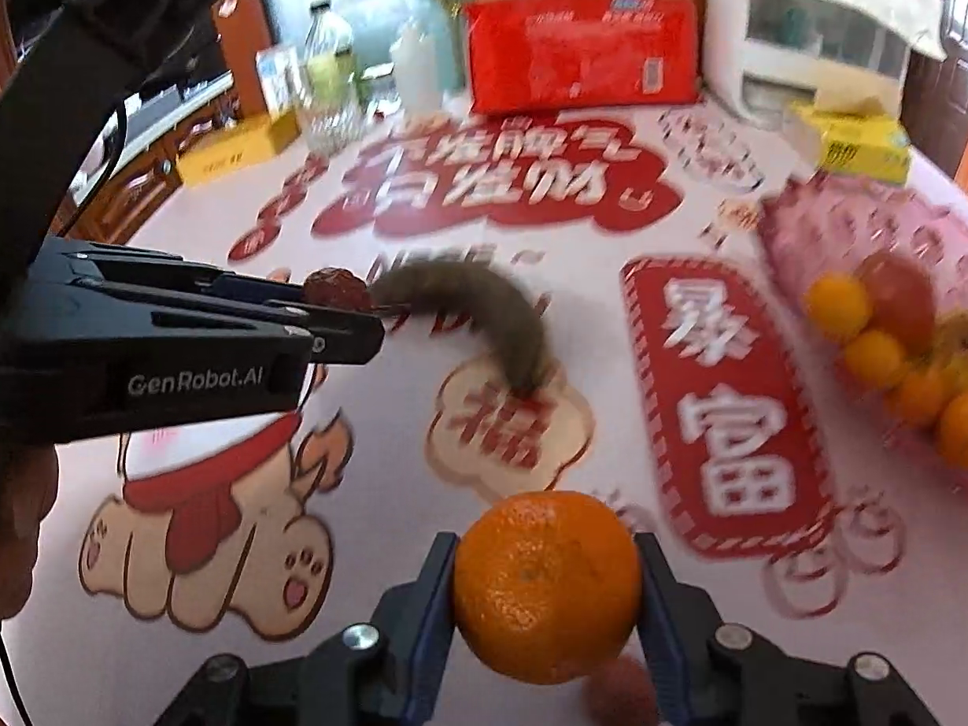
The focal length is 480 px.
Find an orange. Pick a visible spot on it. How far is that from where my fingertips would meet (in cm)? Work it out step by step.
Where the fingertips would meet: at (548, 551), depth ≈ 12.9 cm
Orange: at (548, 587), depth ≈ 9.1 cm
Ahead = object depth − fingertip depth = 9.1 − 12.9 = -3.8 cm
Right of the fingertips ≈ 0.0 cm
Down from the fingertips ≈ -0.3 cm
Distance = √(ahead² + right² + down²) = √((-3.8)² + 0.0² + (-0.3)²) = 3.8 cm
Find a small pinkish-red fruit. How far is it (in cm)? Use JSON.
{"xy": [620, 697], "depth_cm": 14.0}
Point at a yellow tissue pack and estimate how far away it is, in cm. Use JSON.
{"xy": [859, 142], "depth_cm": 36.7}
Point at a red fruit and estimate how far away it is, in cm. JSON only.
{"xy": [335, 289], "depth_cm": 16.0}
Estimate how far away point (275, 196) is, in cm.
42.8
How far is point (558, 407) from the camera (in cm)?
24.2
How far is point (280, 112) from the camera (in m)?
0.51
